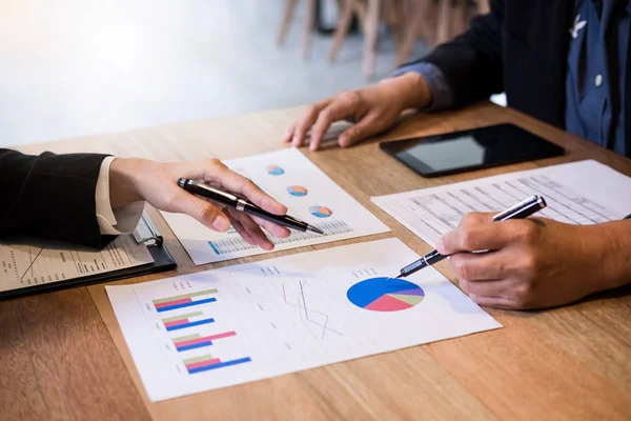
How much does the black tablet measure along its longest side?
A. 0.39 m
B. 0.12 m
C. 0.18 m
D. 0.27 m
C. 0.18 m
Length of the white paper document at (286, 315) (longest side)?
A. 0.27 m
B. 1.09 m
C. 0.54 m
A. 0.27 m
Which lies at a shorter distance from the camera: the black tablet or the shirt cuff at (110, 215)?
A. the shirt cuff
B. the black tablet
A. the shirt cuff
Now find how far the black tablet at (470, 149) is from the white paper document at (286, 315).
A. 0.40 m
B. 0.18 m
A. 0.40 m
